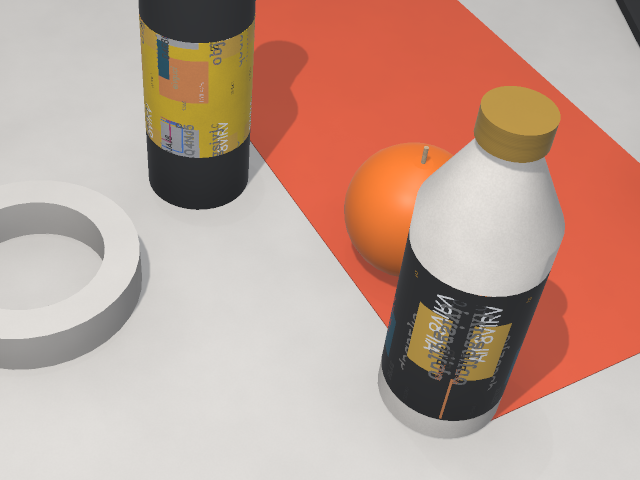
From where the picture was taken, the bottle at pixel (474, 269) is about 369 mm away.
The image puts point (442, 296) at a depth of 387 mm.
Point (196, 71) appears at a camera distance of 480 mm.
Comparing how far point (391, 261) and point (132, 33) are from the camera, the nearer is point (391, 261).
Between point (391, 261) and the bottle at pixel (474, 269), the distance is 123 mm.
